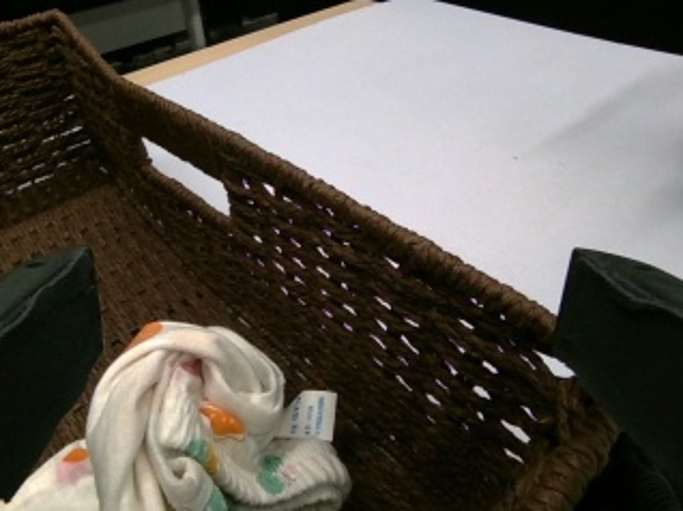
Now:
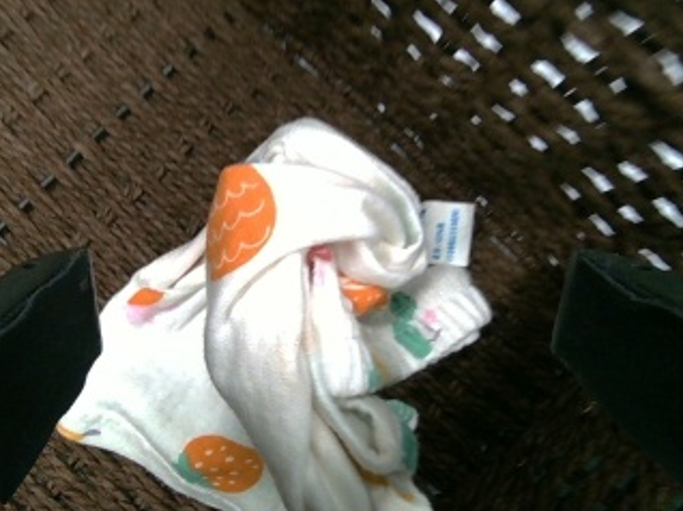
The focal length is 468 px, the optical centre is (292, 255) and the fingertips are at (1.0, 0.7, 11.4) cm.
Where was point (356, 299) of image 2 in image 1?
[212, 416]
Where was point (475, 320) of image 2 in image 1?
[327, 474]
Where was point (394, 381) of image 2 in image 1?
[239, 500]
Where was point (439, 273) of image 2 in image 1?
[305, 441]
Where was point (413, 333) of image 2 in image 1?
[272, 480]
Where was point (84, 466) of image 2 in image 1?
out of view
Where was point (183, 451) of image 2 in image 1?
out of view
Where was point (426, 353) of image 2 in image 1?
[278, 491]
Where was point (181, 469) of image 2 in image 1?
out of view
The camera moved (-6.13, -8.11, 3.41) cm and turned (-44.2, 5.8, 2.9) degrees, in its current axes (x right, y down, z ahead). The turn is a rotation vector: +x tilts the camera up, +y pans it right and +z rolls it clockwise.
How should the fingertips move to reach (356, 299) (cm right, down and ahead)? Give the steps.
In image 1: (212, 416)
Lens distortion: small
Corrected for the turn = (212, 416) rotated by (44.2, -5.8, -2.9) degrees = (154, 40)
Parallax in y = 40 - 299 = -259 px
Pixels from centre = 40 - 255 = -215 px
Depth = (focal length * move down - pixels from centre * move ahead) / parallax = (468 * (-8.11) - (-215) * 3.41) / (-259) = (-3795.48 - (-733.15)) / (-259) = -3062.33 / (-259) = 11.8 cm
Right of the camera = (x - centre x) * depth / focal length = (356 - 292) * 11.8 / 468 = 1.6 cm
Down from the camera = (y - centre y) * depth / focal length = (299 - 255) * 11.8 / 468 = 1.1 cm
Offset = (right, down, depth) - fingertips = (1.6, 1.1, 11.8) - (1.0, 0.7, 11.4) = (0.6, 0.4, 0.4) cm
Between the fingers? yes
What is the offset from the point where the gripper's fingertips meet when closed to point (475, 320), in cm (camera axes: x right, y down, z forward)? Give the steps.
In image 1: (327, 474)
Lens distortion: small
Corrected for the turn = (327, 474) rotated by (44.2, -5.8, -2.9) degrees = (278, 92)
Parallax in y = 92 - 320 = -228 px
Pixels from centre = 92 - 255 = -163 px
Depth = (focal length * move down - pixels from centre * move ahead) / parallax = (468 * (-8.11) - (-163) * 3.41) / (-228) = (-3795.48 - (-555.83)) / (-228) = -3239.65 / (-228) = 14.2 cm
Right of the camera = (x - centre x) * depth / focal length = (475 - 292) * 14.2 / 468 = 5.6 cm
Down from the camera = (y - centre y) * depth / focal length = (320 - 255) * 14.2 / 468 = 2.0 cm
Offset = (right, down, depth) - fingertips = (5.6, 2.0, 14.2) - (1.0, 0.7, 11.4) = (4.6, 1.3, 2.8) cm
Between the fingers? no
